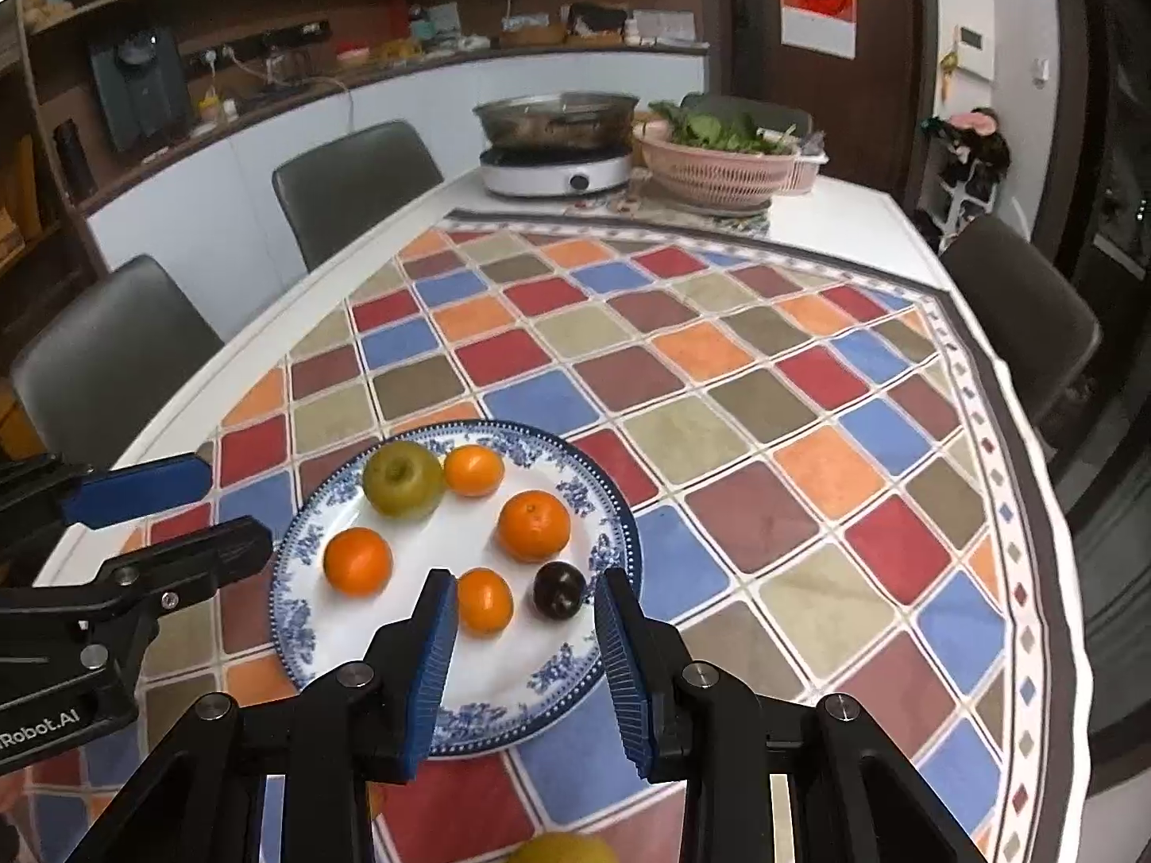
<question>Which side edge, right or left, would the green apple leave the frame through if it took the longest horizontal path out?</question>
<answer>right</answer>
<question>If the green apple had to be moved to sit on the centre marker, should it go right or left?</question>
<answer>right</answer>
